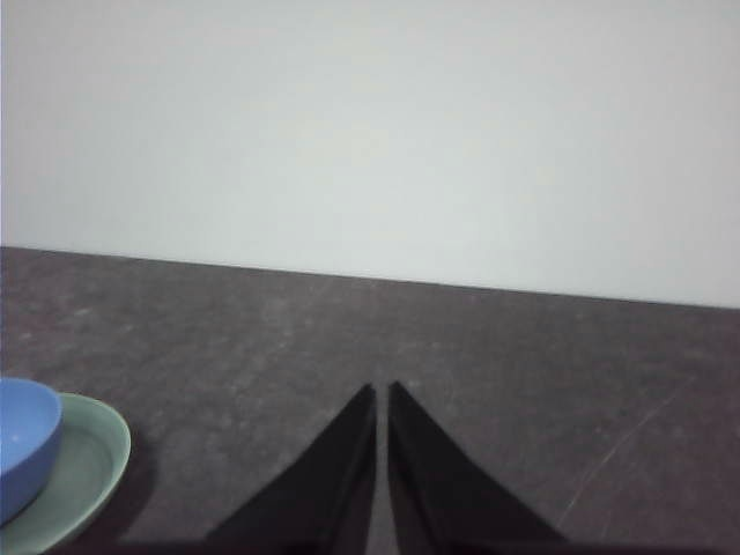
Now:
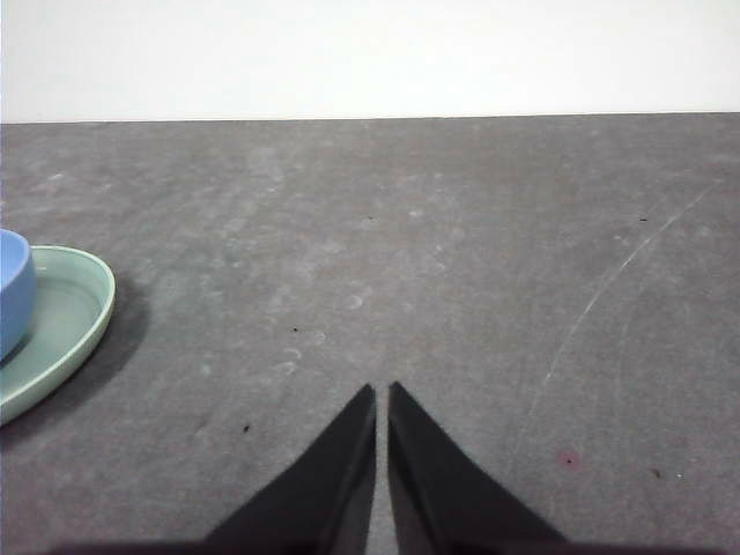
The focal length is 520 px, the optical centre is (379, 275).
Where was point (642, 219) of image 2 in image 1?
[621, 412]
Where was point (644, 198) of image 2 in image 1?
[624, 390]
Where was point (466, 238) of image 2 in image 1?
[459, 417]
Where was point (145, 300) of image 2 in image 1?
[153, 456]
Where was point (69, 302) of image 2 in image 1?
[83, 453]
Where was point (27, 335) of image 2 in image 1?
[41, 487]
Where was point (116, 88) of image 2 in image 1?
[150, 231]
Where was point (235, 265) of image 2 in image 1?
[241, 425]
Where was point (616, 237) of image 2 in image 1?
[598, 430]
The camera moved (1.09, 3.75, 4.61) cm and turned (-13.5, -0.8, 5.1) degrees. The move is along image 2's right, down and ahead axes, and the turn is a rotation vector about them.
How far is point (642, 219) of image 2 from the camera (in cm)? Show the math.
In image 1: (621, 412)
Lens distortion: small
Without the rotation = (621, 412) rotated by (13.5, 0.8, -5.1) degrees = (629, 265)
Disparity in y = 265 − 219 = 46 px
Pixels from centre = 265 − 275 = -10 px
Depth = (focal length × move down − pixels from centre × move ahead) / disparity = (520 × 3.75 − (-10) × 4.61) / 46 = (1950 − (-46.1)) / 46 = 1996.1 / 46 = 43.4 cm
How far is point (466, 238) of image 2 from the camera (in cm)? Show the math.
In image 1: (459, 417)
Lens distortion: small
Without the rotation = (459, 417) rotated by (13.5, 0.8, -5.1) degrees = (470, 284)
Disparity in y = 284 − 238 = 46 px
Pixels from centre = 284 − 275 = 9 px
Depth = (focal length × move down − pixels from centre × move ahead) / disparity = (520 × 3.75 − 9 × 4.61) / 46 = (1950 − 41.49) / 46 = 1908.51 / 46 = 41.5 cm
